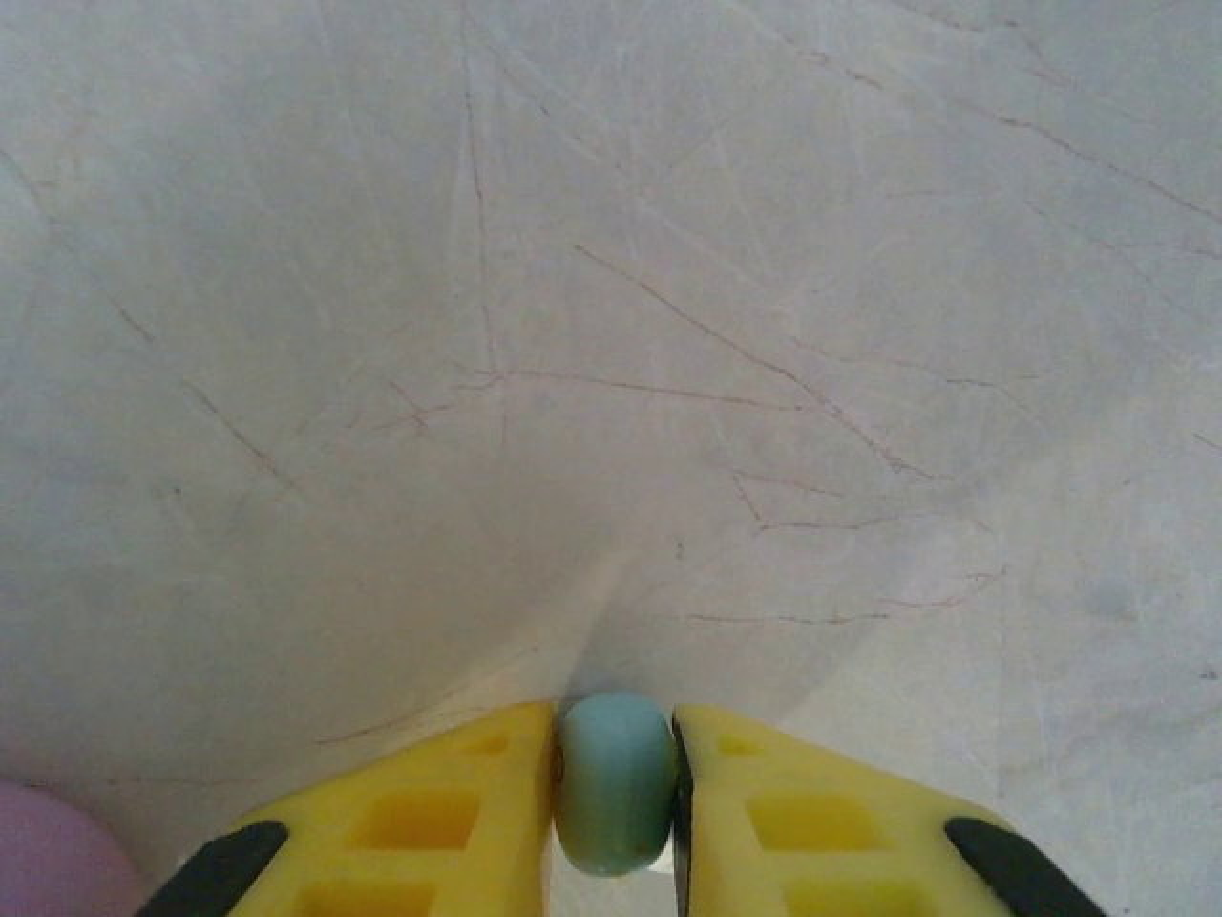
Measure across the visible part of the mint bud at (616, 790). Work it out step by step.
Real size ≈ 2.0 cm
Edge pixels: (615, 876), (619, 693)
Size in pixels = √((619 - 615)² + (876 - 693)²) = 183 px
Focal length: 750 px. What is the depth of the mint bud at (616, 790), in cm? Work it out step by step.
Distance = focal length × real size / size in pixels = 750 × 2.0 / 183 = 8.2 cm
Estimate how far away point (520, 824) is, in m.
0.064
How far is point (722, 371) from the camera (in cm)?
9.2
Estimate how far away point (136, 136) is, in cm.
6.8
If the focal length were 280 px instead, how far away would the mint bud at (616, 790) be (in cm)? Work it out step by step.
Distance = focal length × real size / size in pixels = 280 × 2.0 / 183 = 3.1 cm
